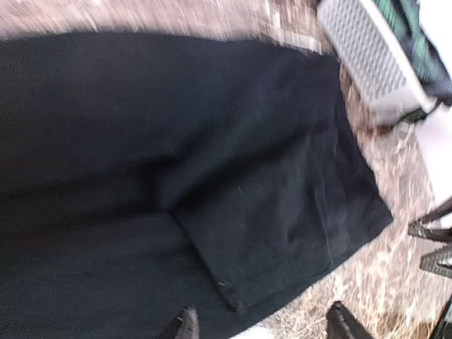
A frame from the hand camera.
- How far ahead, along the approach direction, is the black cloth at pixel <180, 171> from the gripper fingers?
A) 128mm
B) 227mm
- A) 128mm
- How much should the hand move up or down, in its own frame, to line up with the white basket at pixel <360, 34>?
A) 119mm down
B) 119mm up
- B) 119mm up
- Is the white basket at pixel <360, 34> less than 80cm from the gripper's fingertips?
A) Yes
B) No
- A) Yes
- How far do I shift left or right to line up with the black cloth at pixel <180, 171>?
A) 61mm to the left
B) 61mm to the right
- A) 61mm to the left
